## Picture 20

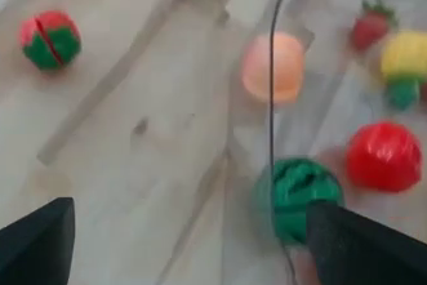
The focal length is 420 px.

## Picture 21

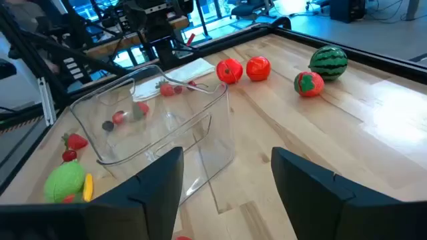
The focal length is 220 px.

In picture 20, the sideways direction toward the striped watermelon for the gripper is left.
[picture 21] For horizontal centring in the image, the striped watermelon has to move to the left.
